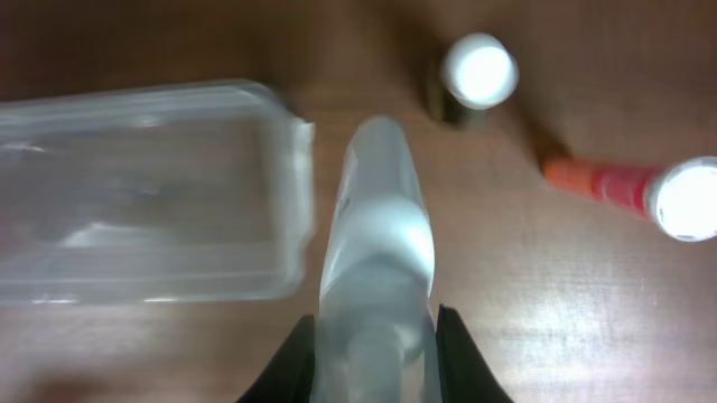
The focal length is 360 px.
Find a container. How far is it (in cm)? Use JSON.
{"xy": [158, 211], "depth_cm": 33.5}
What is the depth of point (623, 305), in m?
0.306
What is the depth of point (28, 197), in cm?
34.7
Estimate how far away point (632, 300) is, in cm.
30.5
